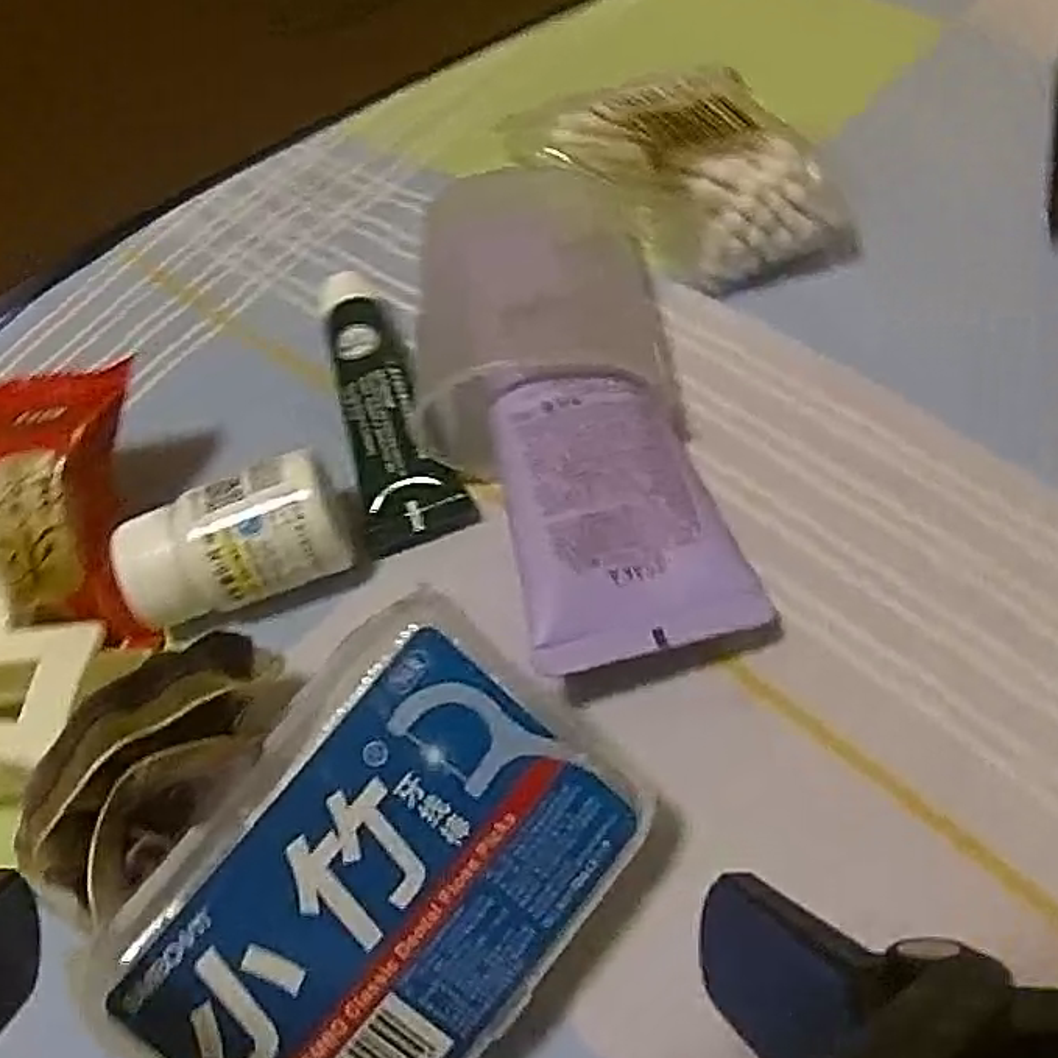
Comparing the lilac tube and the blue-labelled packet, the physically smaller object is the lilac tube.
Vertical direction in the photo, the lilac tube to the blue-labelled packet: down.
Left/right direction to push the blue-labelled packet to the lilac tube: right.
